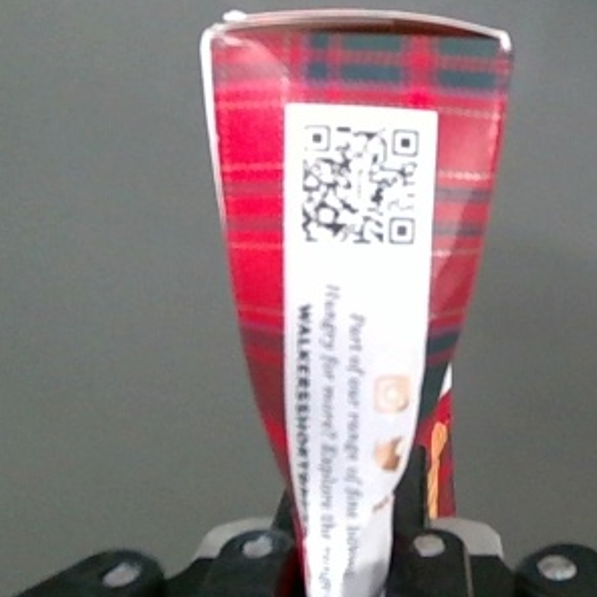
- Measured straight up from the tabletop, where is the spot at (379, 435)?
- 0.497 m.
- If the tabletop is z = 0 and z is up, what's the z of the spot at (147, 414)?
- 0.000 m.
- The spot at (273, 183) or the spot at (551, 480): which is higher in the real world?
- The spot at (273, 183).
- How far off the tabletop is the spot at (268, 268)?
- 0.496 m.
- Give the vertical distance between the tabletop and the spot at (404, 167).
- 0.496 m.
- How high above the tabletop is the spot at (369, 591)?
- 0.496 m.
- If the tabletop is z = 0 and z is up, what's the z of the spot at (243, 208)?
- 0.495 m.
